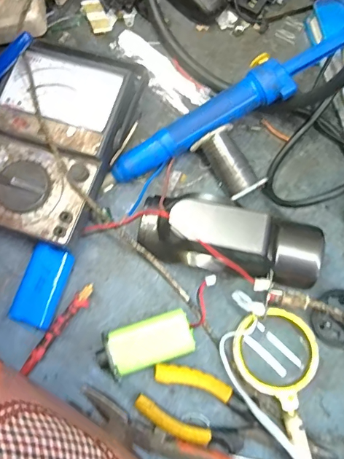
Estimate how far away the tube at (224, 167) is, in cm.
39.7
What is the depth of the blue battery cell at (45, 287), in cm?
38.1
